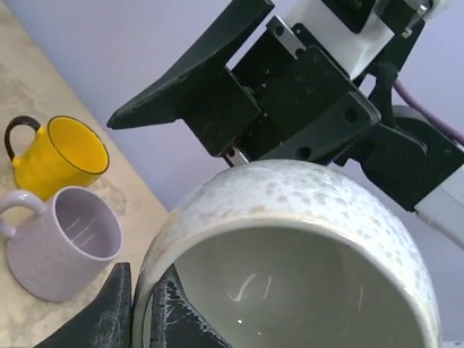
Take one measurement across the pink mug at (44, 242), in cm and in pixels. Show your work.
Physical size: about 12.2 cm
Edges: (8, 260), (112, 210)
Apparent size = sqrt((112 - 8)^2 + (260 - 210)^2) = 115 px
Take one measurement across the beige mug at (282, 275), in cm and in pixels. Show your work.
Physical size: about 7.6 cm
Edges: (141, 272), (430, 280)
Apparent size = sqrt((430 - 141)^2 + (280 - 272)^2) = 289 px
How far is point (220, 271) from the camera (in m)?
0.163
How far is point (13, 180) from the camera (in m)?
0.535
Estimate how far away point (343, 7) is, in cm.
24.5
